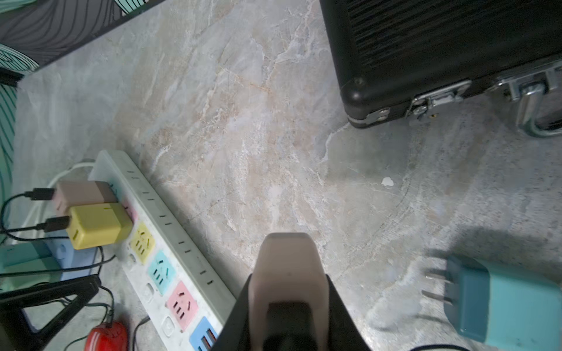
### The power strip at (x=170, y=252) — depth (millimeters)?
Roughly 210 millimetres from the viewpoint.

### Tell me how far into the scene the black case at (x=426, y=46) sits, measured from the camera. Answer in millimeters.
Approximately 103 millimetres.

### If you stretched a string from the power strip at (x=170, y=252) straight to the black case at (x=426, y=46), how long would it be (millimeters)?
The distance is about 265 millimetres.

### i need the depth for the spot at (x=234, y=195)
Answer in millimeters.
About 220 millimetres.

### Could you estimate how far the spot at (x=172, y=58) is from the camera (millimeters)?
Around 272 millimetres.

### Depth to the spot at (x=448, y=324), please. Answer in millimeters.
The depth is 144 millimetres.

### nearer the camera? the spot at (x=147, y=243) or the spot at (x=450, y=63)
I'd say the spot at (x=450, y=63).

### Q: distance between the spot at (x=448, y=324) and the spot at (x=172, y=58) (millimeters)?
roughly 394 millimetres

